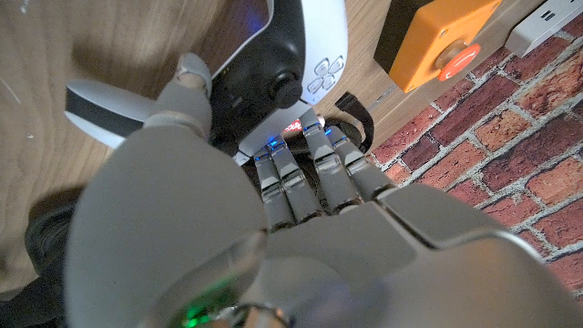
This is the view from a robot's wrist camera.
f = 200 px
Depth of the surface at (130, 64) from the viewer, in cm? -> 14.2cm
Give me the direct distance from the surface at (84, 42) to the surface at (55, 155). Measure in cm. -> 10.0cm
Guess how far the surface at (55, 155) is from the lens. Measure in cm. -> 16.5cm
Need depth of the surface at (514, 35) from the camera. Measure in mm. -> 414mm
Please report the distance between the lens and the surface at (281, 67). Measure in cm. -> 9.7cm
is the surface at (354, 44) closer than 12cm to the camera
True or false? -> False
